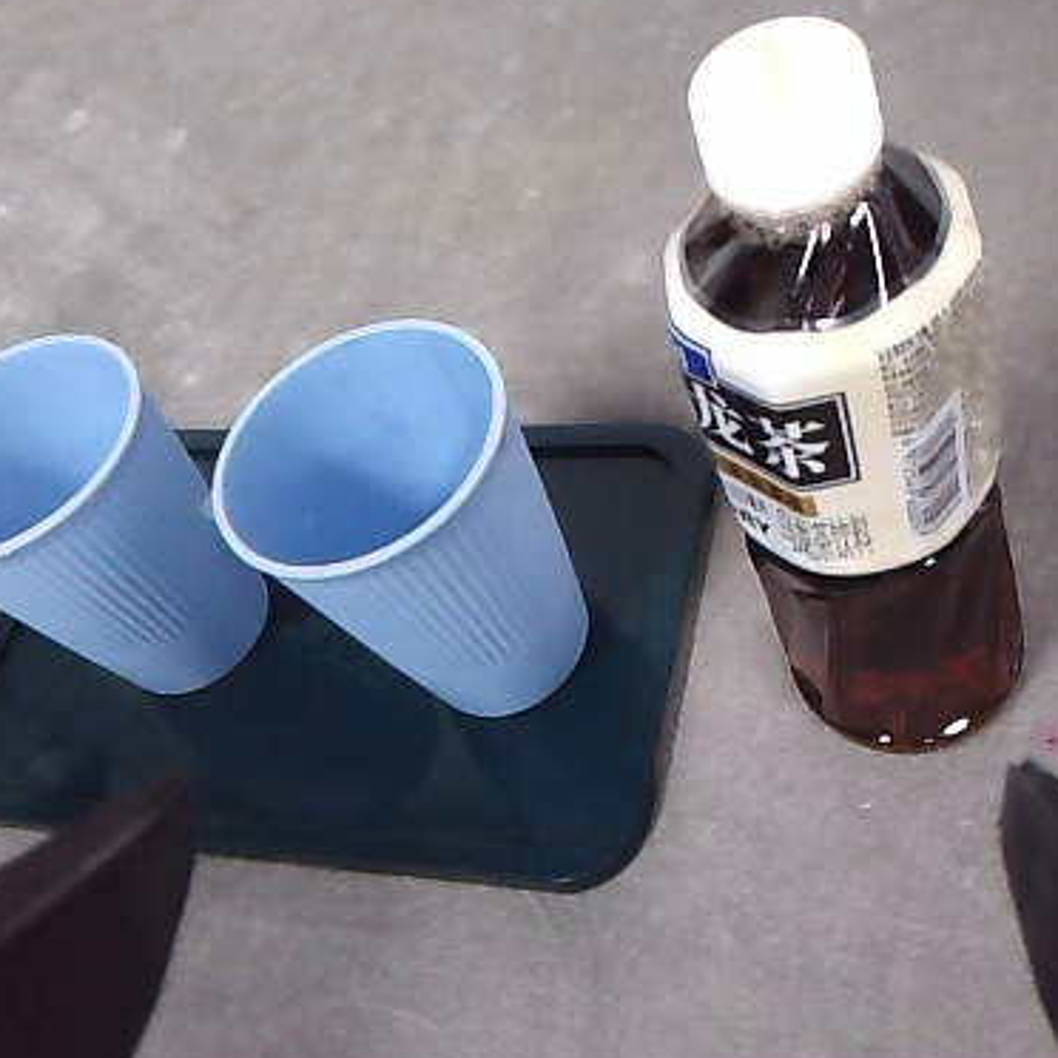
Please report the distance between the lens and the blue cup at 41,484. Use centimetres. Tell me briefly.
The depth of the blue cup at 41,484 is 40.7 centimetres.
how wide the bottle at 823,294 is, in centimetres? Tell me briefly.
The width of the bottle at 823,294 is 5.7 centimetres.
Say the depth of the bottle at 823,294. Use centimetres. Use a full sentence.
From the viewpoint of this photo, the bottle at 823,294 is 22.4 centimetres away.
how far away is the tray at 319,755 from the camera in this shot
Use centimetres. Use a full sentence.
In this image, the depth of the tray at 319,755 is roughly 40.7 centimetres.
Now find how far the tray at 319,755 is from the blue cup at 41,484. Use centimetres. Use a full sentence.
Measured point to point, the blue cup at 41,484 and the tray at 319,755 are 12.3 centimetres apart.
